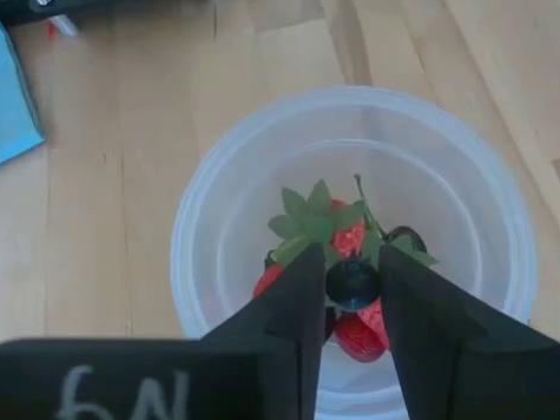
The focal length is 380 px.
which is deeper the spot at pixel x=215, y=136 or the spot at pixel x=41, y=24 The spot at pixel x=41, y=24 is more distant.
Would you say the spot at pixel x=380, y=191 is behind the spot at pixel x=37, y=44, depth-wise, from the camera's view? no
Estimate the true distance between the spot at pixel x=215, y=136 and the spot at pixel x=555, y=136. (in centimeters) About 19.5 centimeters.
